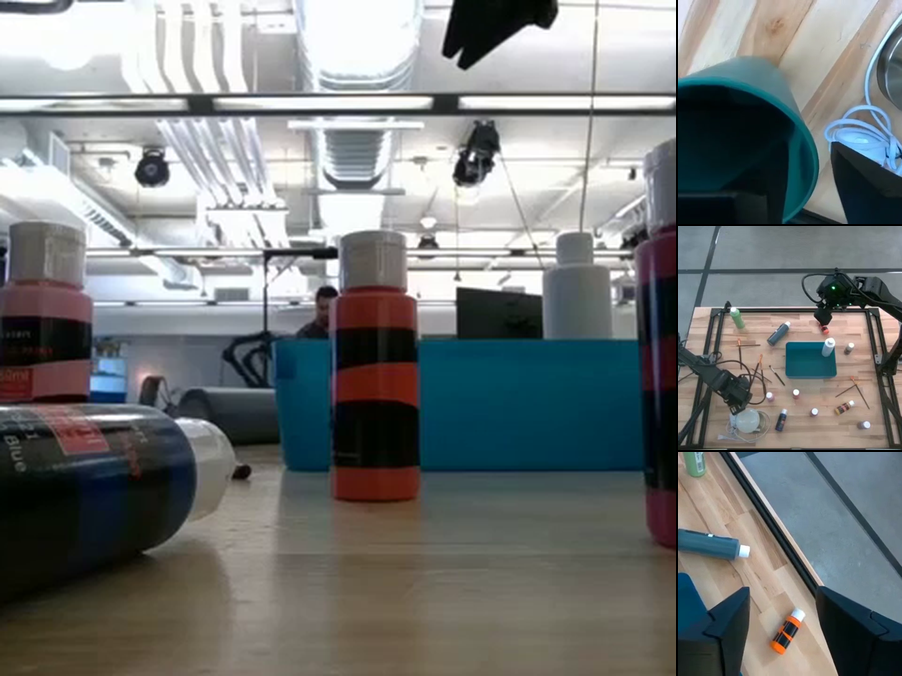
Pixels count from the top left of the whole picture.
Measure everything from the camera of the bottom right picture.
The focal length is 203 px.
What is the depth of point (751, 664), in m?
0.416
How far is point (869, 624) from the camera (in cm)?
6.7
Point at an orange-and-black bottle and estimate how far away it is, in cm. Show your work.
Pixel: (786, 632)
Edges: (775, 650), (801, 610)
Span in pixels = √((801 - 775)² + (650 - 610)²) = 48 px
True span ≈ 9.9 cm
Depth = focal length · true span / span in pixels = 203 · 9.9 / 48 = 41.9 cm
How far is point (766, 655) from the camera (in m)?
0.427
